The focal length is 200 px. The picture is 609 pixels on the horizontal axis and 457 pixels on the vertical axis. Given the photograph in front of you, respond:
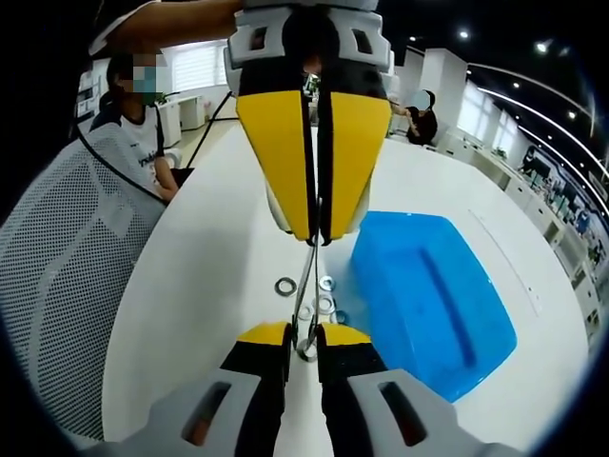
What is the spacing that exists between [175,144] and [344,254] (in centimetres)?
364.0

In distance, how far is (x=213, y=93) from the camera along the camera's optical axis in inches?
124.72

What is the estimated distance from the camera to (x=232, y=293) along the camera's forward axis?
0.158 m

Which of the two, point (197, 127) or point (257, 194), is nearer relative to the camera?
point (257, 194)

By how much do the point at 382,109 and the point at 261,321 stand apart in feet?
0.507

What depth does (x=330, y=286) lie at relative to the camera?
0.580ft

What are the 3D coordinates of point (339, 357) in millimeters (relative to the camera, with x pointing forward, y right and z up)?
(70, 13, -51)

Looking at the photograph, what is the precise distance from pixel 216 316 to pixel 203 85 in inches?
189.68

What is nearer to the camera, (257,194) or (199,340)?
(199,340)

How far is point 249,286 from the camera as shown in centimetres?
16.7

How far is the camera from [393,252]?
0.693 ft

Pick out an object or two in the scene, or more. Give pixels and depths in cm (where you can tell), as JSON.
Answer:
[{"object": "grey mesh chair", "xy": [68, 238]}, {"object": "tweezers", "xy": [311, 270]}, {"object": "washers", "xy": [284, 285], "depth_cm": 17.2}]

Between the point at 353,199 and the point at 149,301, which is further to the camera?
the point at 149,301

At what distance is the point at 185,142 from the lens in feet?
8.826

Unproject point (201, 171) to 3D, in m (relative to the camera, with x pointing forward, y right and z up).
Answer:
(0.315, -0.190, 0.110)

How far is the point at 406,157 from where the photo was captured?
521 mm

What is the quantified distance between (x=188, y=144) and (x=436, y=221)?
3.456 metres

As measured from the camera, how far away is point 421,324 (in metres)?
0.149
